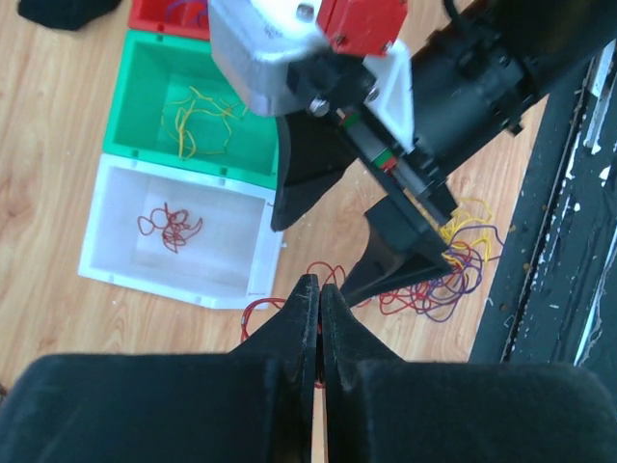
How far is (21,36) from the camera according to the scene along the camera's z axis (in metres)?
0.504

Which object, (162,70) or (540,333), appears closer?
(540,333)

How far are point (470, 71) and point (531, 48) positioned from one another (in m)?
0.024

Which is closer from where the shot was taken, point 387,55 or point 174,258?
point 387,55

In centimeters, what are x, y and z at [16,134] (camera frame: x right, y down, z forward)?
(-34.8, -11.5, 50.4)

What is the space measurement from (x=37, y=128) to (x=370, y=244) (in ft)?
1.587

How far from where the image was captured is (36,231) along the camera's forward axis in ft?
1.636

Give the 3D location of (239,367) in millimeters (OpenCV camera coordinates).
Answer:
(-6, 11, 35)

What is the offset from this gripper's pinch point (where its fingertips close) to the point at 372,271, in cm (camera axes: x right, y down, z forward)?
(2.8, 0.0, 5.7)

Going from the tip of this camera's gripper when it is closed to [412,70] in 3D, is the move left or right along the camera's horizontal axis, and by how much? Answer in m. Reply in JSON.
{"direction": "right", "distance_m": 0.043}

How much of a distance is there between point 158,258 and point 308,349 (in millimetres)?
425

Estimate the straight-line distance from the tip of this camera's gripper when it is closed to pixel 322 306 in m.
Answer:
0.033

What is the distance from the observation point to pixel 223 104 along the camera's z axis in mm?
467

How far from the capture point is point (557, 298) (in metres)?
0.419

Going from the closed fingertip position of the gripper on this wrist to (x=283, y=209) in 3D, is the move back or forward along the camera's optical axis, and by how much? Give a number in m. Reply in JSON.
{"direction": "forward", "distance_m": 0.119}

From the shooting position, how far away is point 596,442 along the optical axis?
0.098ft

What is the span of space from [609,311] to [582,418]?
479 mm

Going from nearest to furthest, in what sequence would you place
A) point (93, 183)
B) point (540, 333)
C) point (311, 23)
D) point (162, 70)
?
point (311, 23) → point (540, 333) → point (162, 70) → point (93, 183)

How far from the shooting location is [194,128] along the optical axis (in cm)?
47.1

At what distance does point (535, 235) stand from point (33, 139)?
581 mm

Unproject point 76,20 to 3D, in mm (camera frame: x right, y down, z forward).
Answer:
(-261, -237, 474)

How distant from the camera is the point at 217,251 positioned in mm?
467

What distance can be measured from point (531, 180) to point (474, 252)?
3.74 inches

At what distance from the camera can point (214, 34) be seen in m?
0.137

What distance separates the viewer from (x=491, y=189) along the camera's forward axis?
43.0cm

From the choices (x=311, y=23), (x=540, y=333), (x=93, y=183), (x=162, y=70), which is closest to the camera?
(x=311, y=23)
